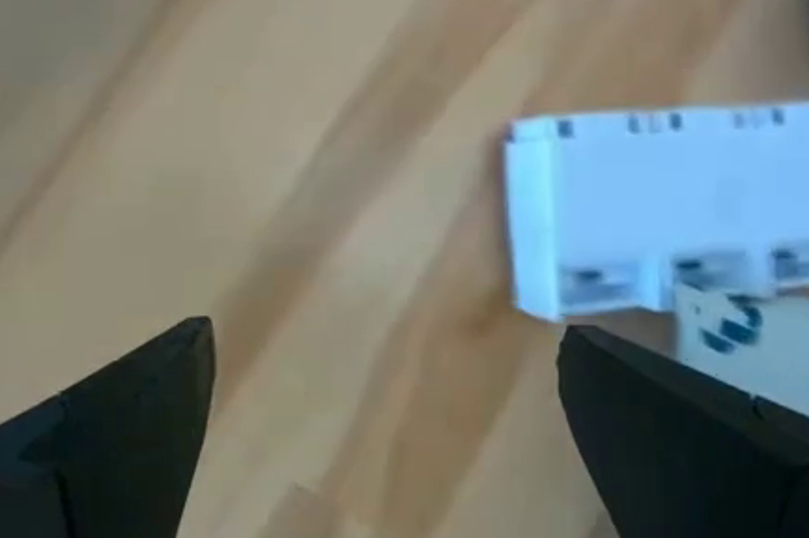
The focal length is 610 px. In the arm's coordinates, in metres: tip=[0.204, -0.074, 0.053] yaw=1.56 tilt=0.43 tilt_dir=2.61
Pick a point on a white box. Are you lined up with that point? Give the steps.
White box: at (701, 217)
Spot straight below the gripper: (317, 311)
Offset right in the image ≈ 0.104 m
Offset up in the image ≈ 0.026 m
Image right, in the arm's axes = (cos(yaw), sin(yaw)) = (cos(1.56), sin(1.56)) = (0.011, 1.000)
Image up, in the arm's axes = (-sin(yaw), cos(yaw)) = (-1.000, 0.011)
Move = offset right * image right + offset up * image up = 0.104 * (0.011, 1.000) + 0.026 * (-1.000, 0.011) = (-0.025, 0.104) m
New position = tip + move = (0.204, -0.074) + (-0.025, 0.104) = (0.179, 0.030) m
Distance to move = sqrt((-0.025)^2 + 0.104^2) = 0.107 m
Lined up (within 0.02 m)? 0.107 >= 0.02, so no
